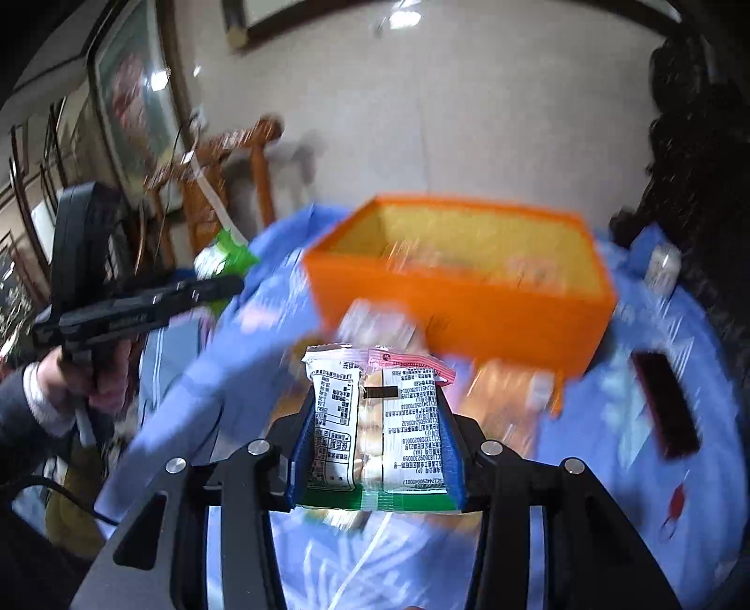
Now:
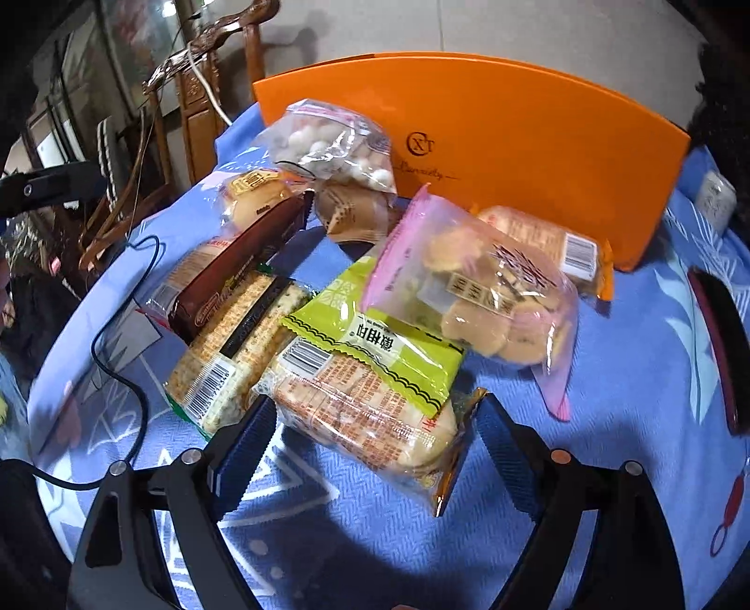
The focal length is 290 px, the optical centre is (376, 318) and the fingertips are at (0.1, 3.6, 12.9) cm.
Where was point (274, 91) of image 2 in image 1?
[325, 277]
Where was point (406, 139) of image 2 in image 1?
[431, 318]
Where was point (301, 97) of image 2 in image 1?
[354, 293]
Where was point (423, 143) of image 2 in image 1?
[444, 321]
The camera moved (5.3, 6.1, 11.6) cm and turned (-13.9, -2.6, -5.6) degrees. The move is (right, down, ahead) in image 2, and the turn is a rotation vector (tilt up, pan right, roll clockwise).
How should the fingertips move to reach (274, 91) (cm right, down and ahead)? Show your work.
Same point in image 1: (325, 277)
Lens distortion: too large to triangulate
Estimated depth ~ 18.1 cm
Right of the camera ~ -8.8 cm
Down from the camera ~ -19.7 cm
From the fingertips = (right, down, depth) - fingertips = (-8.8, -19.7, 18.1) - (0.1, 3.6, 12.9) = (-8.9, -23.3, 5.2) cm
If I closed now, would that point be between the fingertips? no
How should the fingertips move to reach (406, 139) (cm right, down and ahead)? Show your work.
Same point in image 1: (431, 318)
Lens distortion: too large to triangulate
Estimated depth ~ 17.4 cm
Right of the camera ~ 2.0 cm
Down from the camera ~ -12.6 cm
From the fingertips = (right, down, depth) - fingertips = (2.0, -12.6, 17.4) - (0.1, 3.6, 12.9) = (1.9, -16.2, 4.5) cm
If I closed now, would that point be between the fingertips? no
